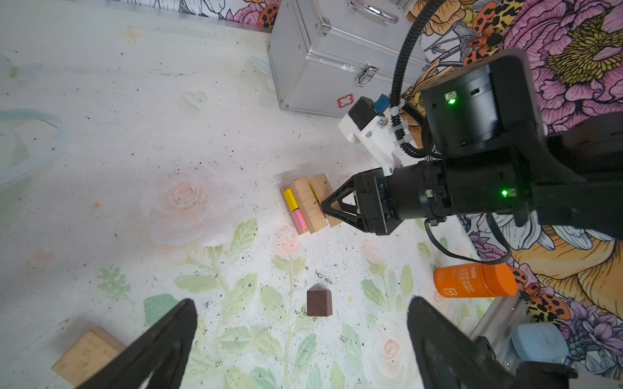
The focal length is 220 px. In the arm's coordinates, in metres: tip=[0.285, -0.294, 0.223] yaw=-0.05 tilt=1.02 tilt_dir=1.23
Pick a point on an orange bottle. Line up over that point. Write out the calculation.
Orange bottle: at (470, 280)
Where the gripper would land: (227, 314)
Offset right in the image ≈ 0.381 m
Offset up in the image ≈ 0.042 m
Image right, in the arm's axes = (cos(yaw), sin(yaw)) = (cos(-0.05), sin(-0.05)) = (0.999, -0.050)
Image up, in the arm's axes = (-sin(yaw), cos(yaw)) = (0.050, 0.999)
Move = offset right * image right + offset up * image up = 0.381 * (0.999, -0.050) + 0.042 * (0.050, 0.999) = (0.383, 0.023) m
Target = tip + move = (0.285, -0.294) + (0.383, 0.023) = (0.668, -0.271) m
Length of the move = sqrt(0.383^2 + 0.023^2) = 0.384 m
Already lined up (within 0.02 m)? 0.384 >= 0.02, so no
